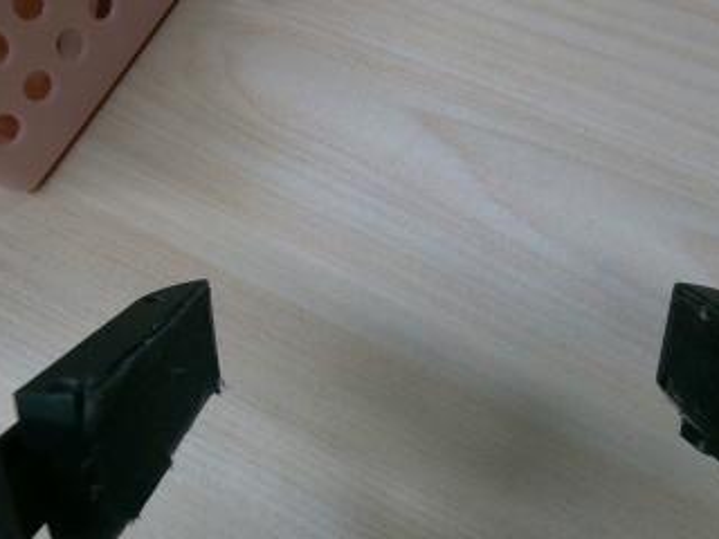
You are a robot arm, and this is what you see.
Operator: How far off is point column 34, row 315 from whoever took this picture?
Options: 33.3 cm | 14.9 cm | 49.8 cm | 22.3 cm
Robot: 14.9 cm
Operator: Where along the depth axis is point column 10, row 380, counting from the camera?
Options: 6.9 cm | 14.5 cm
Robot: 14.5 cm
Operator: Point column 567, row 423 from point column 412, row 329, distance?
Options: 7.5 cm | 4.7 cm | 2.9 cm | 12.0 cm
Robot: 4.7 cm
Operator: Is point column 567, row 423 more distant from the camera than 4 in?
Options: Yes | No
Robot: Yes
